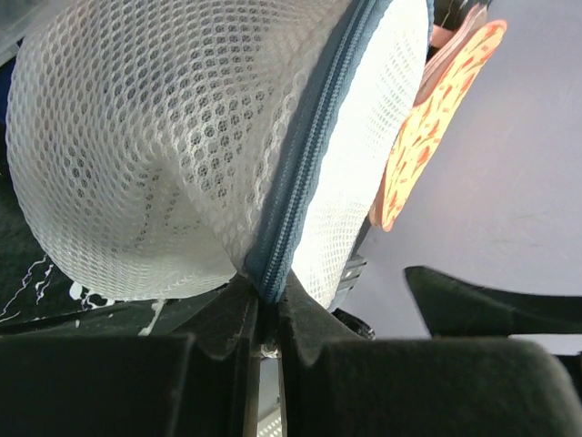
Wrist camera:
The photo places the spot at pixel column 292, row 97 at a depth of 4in.
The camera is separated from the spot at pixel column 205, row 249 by 6in.
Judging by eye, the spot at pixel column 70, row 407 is 1in from the camera.
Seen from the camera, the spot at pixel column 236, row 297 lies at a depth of 4in.
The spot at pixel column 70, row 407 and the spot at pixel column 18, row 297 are 9in apart.
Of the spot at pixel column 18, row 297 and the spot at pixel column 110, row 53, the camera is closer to the spot at pixel column 110, row 53.
